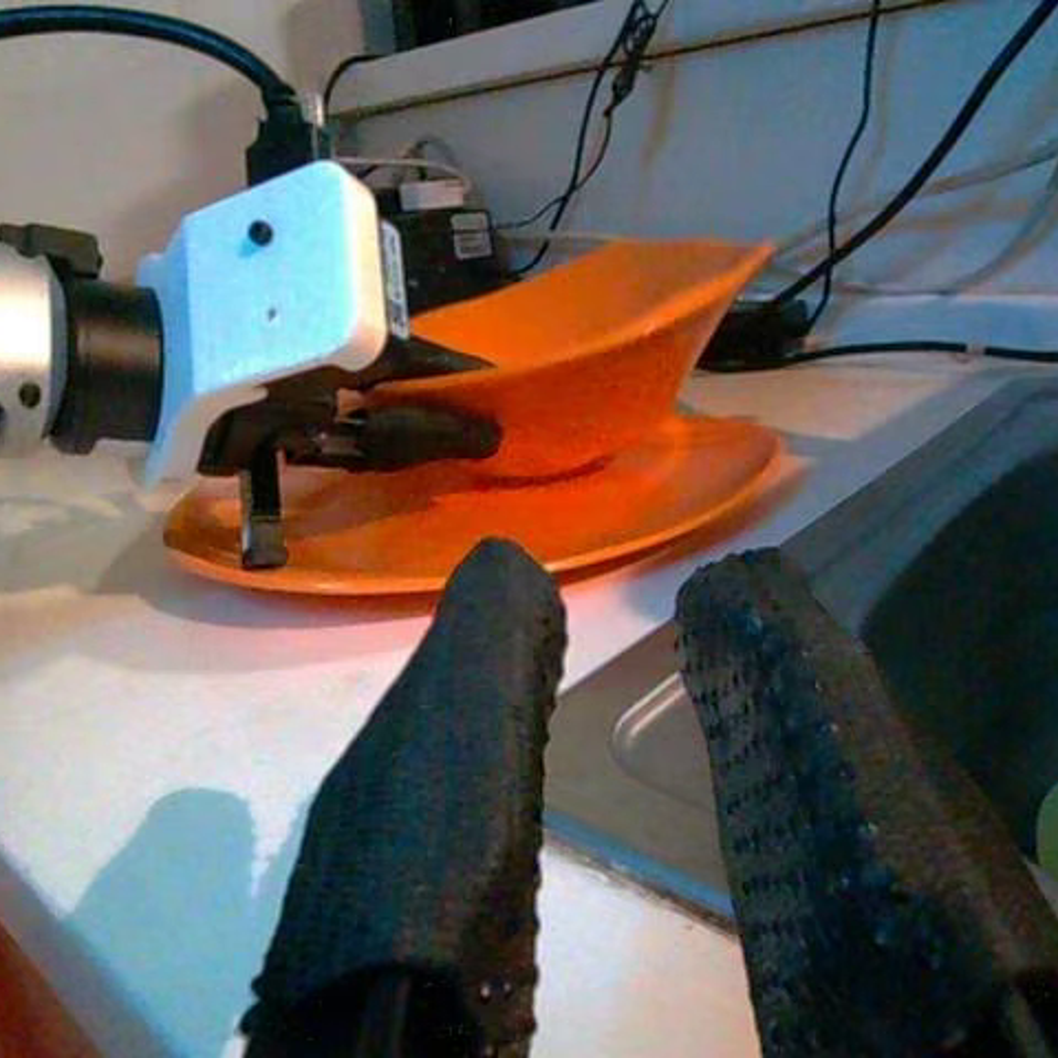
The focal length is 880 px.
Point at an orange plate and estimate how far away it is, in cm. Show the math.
Location: (364, 534)
Edge pixels: (174, 554), (766, 475)
Apparent size = √((766 − 174)² + (554 − 475)²) = 597 px
Actual size ≈ 20.5 cm
Distance from the camera = focal length × actual size / apparent size = 880 × 20.5 / 597 = 30.2 cm
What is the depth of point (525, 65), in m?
0.67
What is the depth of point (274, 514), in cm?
27.7
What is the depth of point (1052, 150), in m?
0.48
